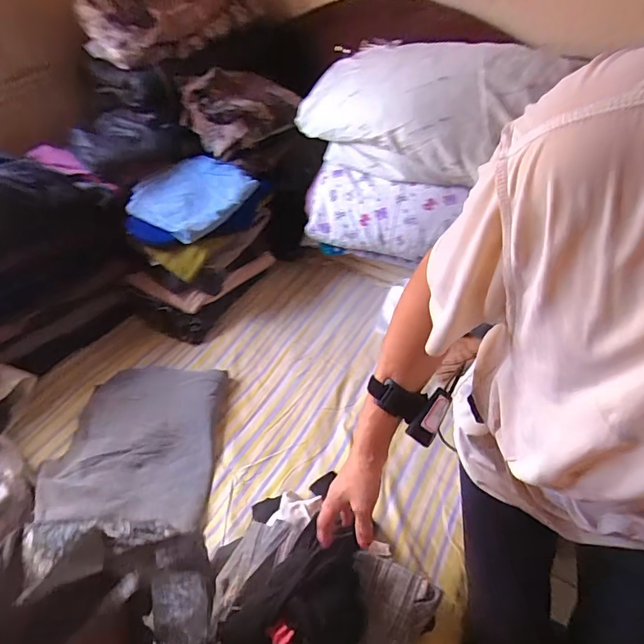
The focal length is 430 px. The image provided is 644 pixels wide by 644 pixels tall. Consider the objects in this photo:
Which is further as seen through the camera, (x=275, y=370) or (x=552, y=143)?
(x=275, y=370)

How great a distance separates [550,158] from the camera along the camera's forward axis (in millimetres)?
213

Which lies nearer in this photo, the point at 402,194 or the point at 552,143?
the point at 552,143

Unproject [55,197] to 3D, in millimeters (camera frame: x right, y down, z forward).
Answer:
(-622, -291, 1024)

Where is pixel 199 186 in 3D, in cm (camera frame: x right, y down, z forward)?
(-31.4, -34.8, 112.4)

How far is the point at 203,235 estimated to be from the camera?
106.9 cm

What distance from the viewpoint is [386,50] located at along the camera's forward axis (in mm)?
1091

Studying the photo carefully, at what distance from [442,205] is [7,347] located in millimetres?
1099

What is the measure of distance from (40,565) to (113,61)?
43.94 inches

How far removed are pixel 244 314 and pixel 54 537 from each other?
0.686 metres

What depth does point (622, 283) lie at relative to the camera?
223mm

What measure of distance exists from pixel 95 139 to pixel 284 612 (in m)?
1.109

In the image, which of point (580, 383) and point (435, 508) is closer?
point (580, 383)

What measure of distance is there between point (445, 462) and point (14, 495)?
0.819 m

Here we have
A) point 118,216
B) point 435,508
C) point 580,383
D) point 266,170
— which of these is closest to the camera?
point 580,383

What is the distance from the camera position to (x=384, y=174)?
1050 millimetres

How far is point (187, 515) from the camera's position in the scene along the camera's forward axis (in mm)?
825

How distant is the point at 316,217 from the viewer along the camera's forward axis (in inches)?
45.72

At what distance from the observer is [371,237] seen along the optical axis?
1.087 metres

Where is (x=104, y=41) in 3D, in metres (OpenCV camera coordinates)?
(-0.523, -0.673, 1.058)

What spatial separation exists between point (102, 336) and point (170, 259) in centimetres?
33.4

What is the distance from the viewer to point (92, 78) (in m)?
1.158

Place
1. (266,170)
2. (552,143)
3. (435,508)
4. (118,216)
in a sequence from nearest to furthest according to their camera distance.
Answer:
(552,143) → (435,508) → (118,216) → (266,170)
